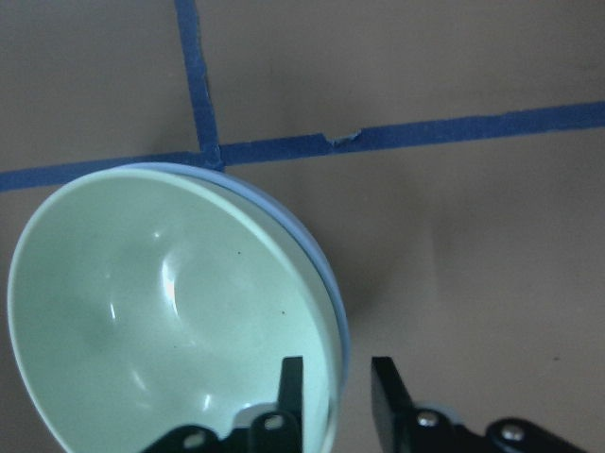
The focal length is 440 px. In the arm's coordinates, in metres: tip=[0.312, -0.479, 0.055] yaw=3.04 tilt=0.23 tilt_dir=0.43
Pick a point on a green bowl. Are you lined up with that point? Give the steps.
Green bowl: pixel (163, 296)
Going straight down, the gripper lands at: (337, 387)
Error right in the picture ≈ -0.087 m
Error up in the picture ≈ 0.017 m
Picture right, in the arm's axes = (cos(yaw), sin(yaw)) = (cos(3.04), sin(3.04)) = (-0.995, 0.101)
Picture up, in the arm's axes = (-sin(yaw), cos(yaw)) = (-0.101, -0.995)
Move = error right · picture right + error up · picture up = -0.087 · (-0.995, 0.101) + 0.017 · (-0.101, -0.995) = (0.085, -0.026) m
Goal = tip + move = (0.312, -0.479) + (0.085, -0.026) = (0.397, -0.505) m
Distance to move = √(0.085² + (-0.026)²) = 0.089 m
Lined up (within 0.02 m)? 0.089 ≥ 0.02, so no
